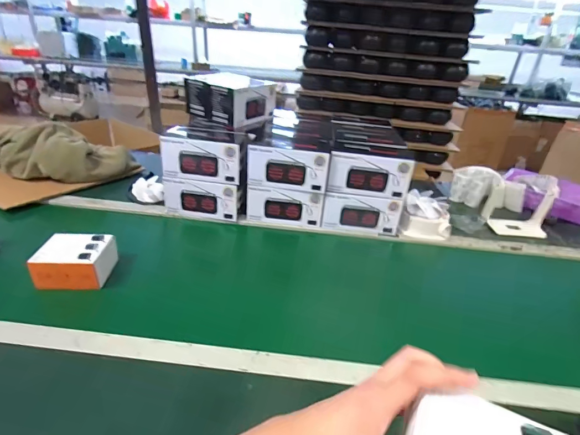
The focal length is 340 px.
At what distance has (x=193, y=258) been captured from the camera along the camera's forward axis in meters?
1.049

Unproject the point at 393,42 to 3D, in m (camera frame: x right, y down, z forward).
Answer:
(0.477, -0.809, 1.563)

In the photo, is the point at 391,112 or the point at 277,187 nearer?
the point at 277,187

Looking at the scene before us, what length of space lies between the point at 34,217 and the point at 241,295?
624 mm

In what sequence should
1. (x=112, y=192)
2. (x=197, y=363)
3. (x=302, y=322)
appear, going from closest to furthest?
(x=197, y=363) < (x=112, y=192) < (x=302, y=322)

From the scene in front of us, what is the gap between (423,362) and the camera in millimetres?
307

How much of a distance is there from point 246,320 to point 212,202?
0.501 m

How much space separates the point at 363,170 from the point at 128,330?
0.775 meters

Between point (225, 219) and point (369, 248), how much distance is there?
0.390 meters

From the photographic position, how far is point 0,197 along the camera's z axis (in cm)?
85.2

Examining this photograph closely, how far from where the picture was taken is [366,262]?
930mm

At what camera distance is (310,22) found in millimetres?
1506

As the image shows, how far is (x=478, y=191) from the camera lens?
1016 millimetres

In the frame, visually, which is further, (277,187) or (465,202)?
(465,202)

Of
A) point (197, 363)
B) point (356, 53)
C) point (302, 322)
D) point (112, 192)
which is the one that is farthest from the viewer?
point (356, 53)

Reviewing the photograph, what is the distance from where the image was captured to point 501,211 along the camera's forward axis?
3.361ft

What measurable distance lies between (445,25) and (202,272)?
1.452 metres

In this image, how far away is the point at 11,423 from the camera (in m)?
0.440

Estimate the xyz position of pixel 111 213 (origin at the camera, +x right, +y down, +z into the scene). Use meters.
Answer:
(-0.502, -0.010, 0.950)

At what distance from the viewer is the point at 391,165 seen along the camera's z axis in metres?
0.777

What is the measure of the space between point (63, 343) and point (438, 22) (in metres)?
1.733

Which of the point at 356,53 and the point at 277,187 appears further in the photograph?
the point at 356,53

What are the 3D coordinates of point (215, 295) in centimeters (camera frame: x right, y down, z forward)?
(-24.8, 25.7, 111.9)
